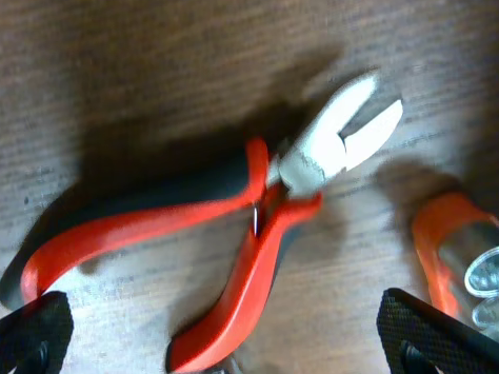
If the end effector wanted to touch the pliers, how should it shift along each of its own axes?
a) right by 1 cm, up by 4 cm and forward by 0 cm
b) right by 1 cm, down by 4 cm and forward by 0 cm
a) right by 1 cm, up by 4 cm and forward by 0 cm
